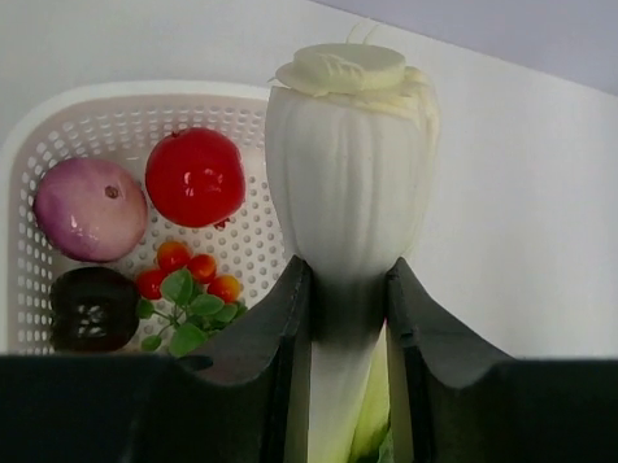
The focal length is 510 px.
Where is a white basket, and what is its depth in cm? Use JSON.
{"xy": [116, 122], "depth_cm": 37.5}
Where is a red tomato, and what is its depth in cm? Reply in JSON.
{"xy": [196, 187], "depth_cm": 37.7}
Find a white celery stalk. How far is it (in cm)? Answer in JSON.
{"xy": [352, 116], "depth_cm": 11.8}
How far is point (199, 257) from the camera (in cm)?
40.9
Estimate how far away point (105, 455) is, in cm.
3.0
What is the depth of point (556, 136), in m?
0.610
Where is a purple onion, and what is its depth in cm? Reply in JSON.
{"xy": [90, 204], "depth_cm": 34.6}
